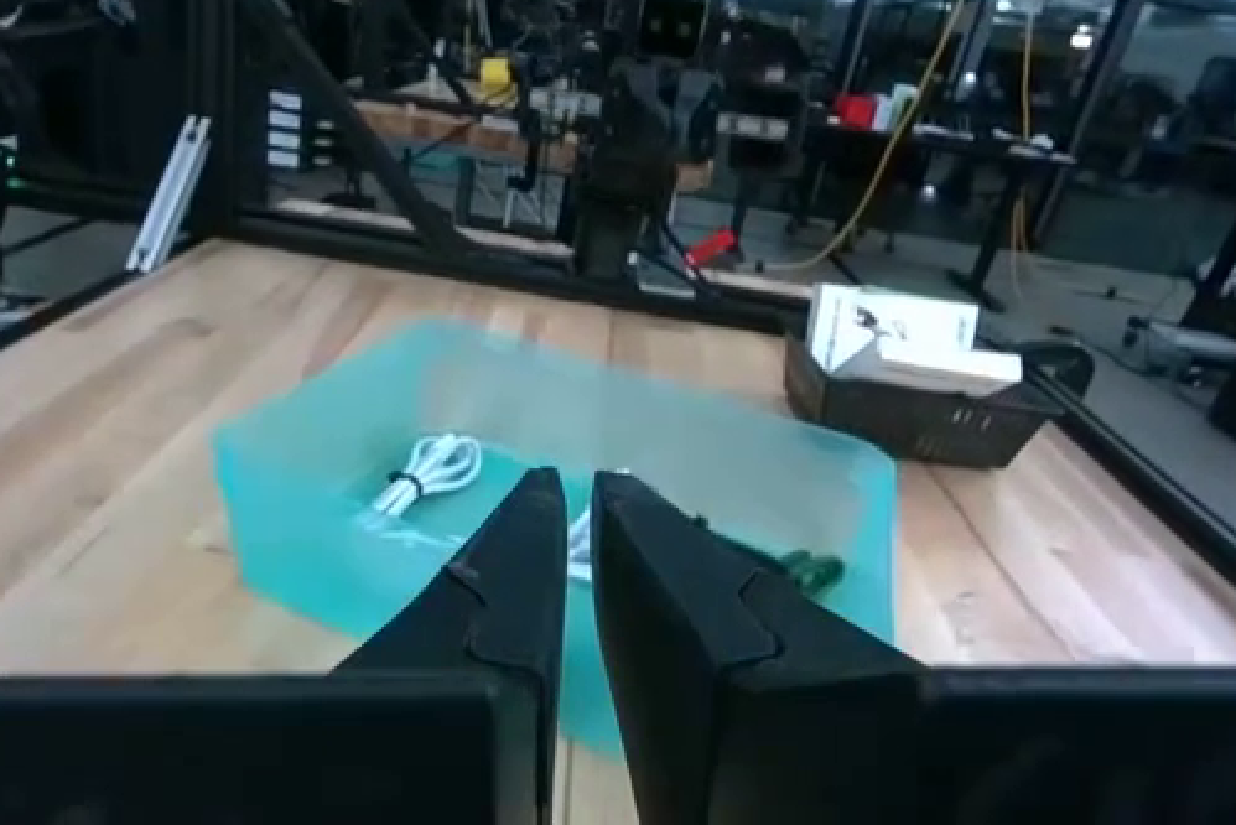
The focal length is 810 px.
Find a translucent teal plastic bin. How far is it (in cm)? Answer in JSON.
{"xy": [786, 481], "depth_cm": 40.6}
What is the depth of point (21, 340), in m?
0.507
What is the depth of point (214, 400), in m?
0.473
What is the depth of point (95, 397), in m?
0.456
